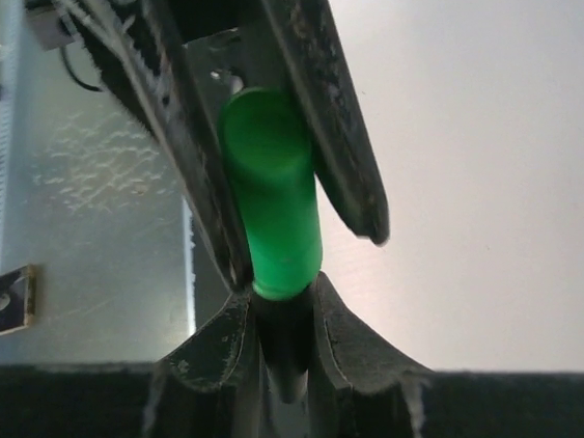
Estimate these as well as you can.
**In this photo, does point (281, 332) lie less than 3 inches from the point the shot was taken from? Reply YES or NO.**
NO

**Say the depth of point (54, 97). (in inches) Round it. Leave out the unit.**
24

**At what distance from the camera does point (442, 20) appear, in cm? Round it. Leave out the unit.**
36

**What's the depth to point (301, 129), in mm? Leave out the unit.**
82

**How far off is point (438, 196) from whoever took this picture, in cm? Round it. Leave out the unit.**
33

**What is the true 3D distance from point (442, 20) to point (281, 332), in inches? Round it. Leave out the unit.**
13

